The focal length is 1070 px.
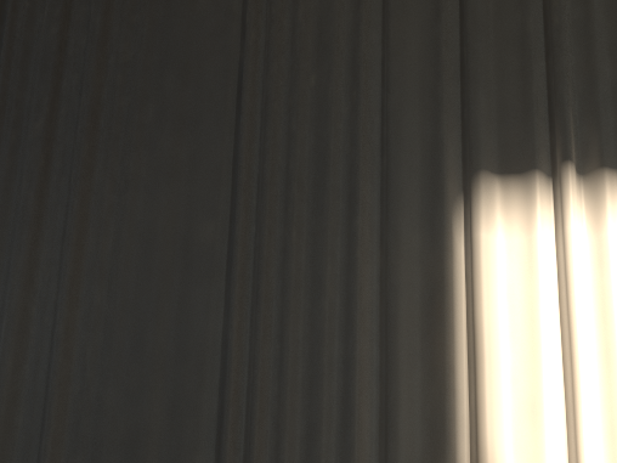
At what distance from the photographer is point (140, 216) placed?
735 cm

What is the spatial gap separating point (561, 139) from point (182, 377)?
9.41ft

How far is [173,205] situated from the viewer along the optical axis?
24.0ft

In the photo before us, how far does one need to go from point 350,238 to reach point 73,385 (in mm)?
2006

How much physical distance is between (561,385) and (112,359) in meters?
2.86

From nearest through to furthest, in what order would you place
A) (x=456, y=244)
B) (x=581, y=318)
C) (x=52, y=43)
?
1. (x=581, y=318)
2. (x=456, y=244)
3. (x=52, y=43)

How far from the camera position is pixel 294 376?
666 cm

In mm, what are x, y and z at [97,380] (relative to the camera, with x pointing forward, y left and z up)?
(6948, 1339, -962)

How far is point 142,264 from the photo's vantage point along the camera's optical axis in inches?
283

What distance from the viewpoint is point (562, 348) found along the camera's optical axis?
642cm

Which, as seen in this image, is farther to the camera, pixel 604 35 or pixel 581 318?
pixel 604 35

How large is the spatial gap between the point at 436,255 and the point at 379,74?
57.4 inches

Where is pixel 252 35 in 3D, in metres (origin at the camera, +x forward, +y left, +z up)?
(7.69, 0.38, 1.35)

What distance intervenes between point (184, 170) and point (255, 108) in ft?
2.14

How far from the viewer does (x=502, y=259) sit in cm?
670

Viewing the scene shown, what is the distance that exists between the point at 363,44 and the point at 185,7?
136 centimetres

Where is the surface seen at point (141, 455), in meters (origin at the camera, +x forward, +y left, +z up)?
(6.64, 1.03, -1.38)

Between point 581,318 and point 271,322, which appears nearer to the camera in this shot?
point 581,318

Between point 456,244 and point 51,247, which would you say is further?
point 51,247

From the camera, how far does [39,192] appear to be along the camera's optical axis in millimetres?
7553

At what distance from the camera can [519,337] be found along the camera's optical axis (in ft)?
21.2

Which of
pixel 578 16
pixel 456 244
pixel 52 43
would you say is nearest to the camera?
pixel 456 244

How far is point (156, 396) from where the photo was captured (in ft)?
22.3
